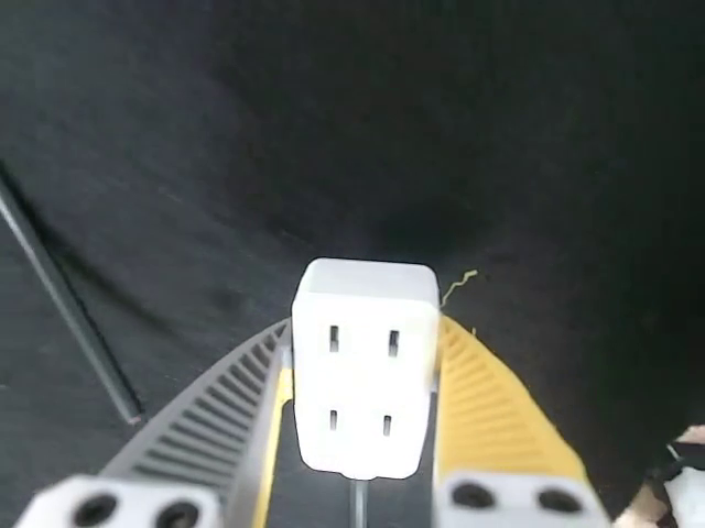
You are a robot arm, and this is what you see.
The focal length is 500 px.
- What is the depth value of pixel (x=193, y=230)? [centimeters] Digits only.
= 14.1
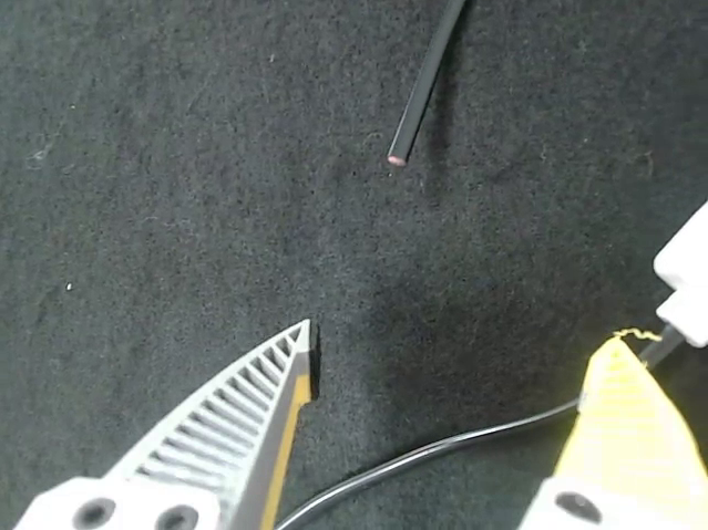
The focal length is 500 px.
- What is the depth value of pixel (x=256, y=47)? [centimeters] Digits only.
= 16.0
